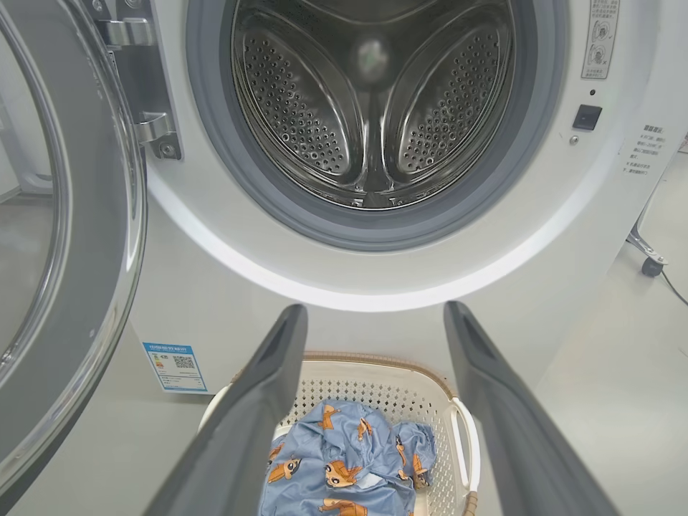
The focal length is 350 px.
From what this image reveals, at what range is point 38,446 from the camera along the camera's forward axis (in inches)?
6.27

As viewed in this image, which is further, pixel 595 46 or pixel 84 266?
pixel 595 46

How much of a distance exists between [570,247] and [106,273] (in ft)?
1.43

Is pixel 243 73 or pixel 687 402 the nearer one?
pixel 243 73

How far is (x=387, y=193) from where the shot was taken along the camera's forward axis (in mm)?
414

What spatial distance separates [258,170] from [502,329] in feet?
1.19

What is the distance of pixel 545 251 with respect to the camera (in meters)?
0.39

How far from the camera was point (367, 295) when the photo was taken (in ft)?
1.47

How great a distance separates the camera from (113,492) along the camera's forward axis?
1.487 ft

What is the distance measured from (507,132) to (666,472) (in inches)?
23.66

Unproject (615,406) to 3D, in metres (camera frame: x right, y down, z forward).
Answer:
(0.500, 0.274, 0.588)

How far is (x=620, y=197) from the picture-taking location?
347mm

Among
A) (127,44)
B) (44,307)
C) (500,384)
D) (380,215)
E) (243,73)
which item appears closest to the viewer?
(500,384)

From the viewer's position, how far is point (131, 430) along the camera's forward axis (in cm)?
52.7

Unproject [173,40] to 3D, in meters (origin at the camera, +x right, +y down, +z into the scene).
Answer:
(-0.142, -0.183, 0.306)

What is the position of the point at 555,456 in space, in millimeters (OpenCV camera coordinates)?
(39, 37, 60)

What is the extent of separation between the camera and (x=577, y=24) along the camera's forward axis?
0.28 m

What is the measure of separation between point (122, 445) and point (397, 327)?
1.428 ft

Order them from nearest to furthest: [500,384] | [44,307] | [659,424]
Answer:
1. [500,384]
2. [44,307]
3. [659,424]

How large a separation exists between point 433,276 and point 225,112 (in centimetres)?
28.9

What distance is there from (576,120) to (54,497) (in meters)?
0.76

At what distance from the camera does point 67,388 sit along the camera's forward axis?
0.18 meters

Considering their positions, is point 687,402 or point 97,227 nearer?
point 97,227
